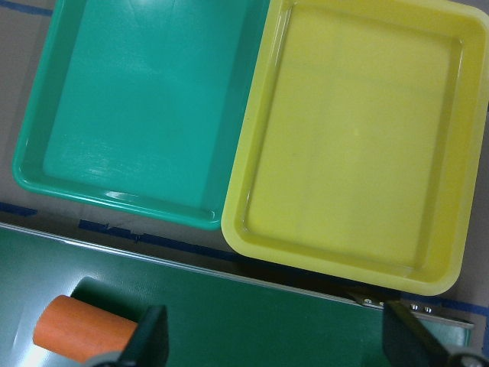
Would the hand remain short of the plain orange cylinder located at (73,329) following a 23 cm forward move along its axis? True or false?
false
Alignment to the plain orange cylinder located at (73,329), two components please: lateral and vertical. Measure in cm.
left 16.3 and down 8.5
